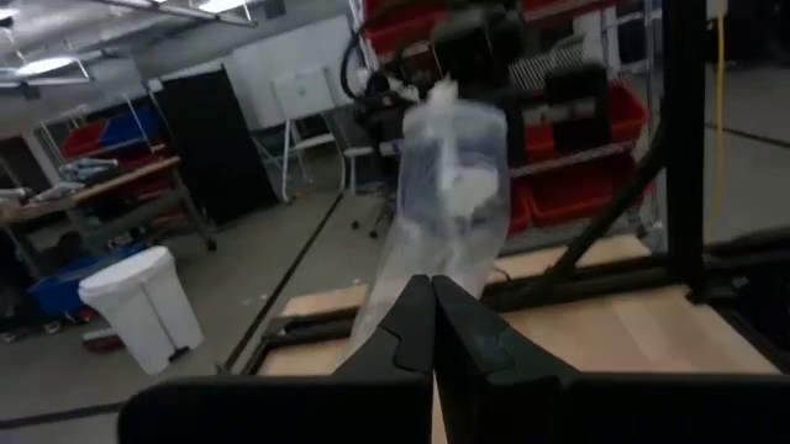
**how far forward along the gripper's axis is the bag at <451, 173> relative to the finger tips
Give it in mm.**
76 millimetres.

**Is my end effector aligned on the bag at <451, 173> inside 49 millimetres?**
Yes

